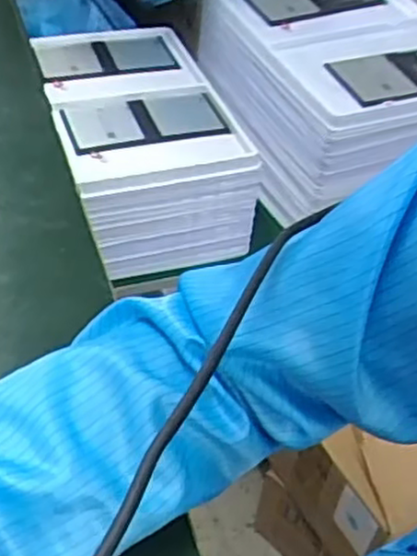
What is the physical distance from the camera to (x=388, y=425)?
1.170 ft

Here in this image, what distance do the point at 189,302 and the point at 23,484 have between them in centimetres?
12.0

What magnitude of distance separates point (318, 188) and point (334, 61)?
155 mm

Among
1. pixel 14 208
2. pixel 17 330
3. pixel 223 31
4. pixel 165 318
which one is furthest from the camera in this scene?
pixel 223 31

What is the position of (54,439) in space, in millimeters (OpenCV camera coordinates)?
(-70, 73, 328)

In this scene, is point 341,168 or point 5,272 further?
point 341,168

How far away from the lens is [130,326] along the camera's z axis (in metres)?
0.390

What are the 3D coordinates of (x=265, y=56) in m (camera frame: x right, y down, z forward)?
(0.065, -0.255, 0.845)

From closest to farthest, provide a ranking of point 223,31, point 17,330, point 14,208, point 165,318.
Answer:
point 165,318 < point 17,330 < point 14,208 < point 223,31

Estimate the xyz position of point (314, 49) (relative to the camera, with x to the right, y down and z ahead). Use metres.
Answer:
(0.124, -0.269, 0.867)

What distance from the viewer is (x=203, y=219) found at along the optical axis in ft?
2.635

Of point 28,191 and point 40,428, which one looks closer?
point 40,428

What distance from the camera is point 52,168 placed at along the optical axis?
57.7 cm

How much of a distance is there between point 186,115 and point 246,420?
54.2 centimetres

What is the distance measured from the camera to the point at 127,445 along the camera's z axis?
34.0 cm

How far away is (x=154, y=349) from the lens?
0.363 m

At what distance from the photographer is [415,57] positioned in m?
0.877

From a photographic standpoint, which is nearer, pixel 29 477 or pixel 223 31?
pixel 29 477

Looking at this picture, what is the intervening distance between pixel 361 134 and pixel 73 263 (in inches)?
16.14

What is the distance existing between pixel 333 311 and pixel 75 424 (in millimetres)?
130

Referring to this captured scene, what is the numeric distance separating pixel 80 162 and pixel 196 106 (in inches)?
6.55

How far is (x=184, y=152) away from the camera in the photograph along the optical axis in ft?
2.616

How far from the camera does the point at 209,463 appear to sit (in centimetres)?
35.9
